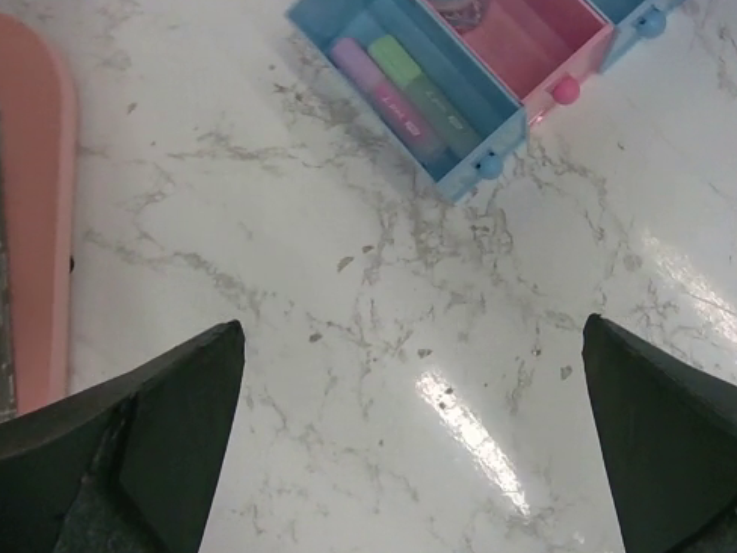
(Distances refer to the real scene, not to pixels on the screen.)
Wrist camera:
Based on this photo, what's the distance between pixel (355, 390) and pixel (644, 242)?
0.240 m

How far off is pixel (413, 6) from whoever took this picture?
0.410 m

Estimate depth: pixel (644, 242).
0.412 m

